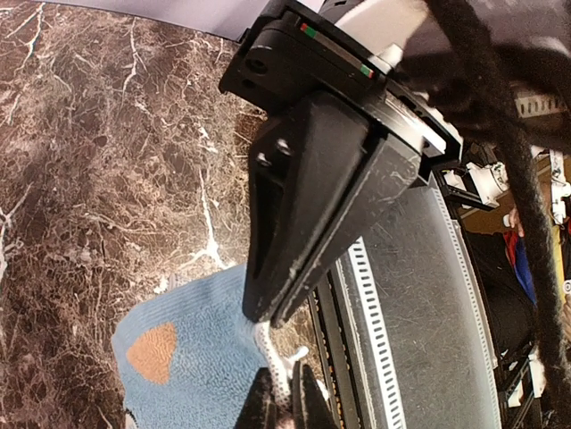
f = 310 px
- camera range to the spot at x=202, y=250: 0.314 m
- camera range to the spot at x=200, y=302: 0.124 m
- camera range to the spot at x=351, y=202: 0.096 m
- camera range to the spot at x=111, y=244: 0.263 m
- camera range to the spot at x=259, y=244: 0.103 m
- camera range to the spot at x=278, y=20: 0.082 m
